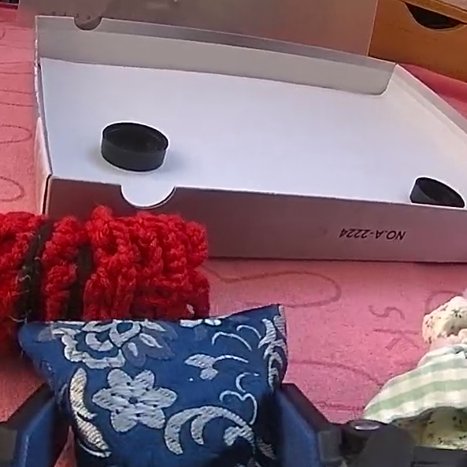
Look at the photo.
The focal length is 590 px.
How far should the jaws open to grab the black cap at (130, 146) (centimetres)? Digits only. Answer: 3.2
What's the distance to the black cap at (130, 146) from the camera position (centimetres)? Digits only. Answer: 29.3
The grey box at (296, 153) and the blue flower pouch at (169, 405): distance (centimetres)? Digits only. Answer: 24.7
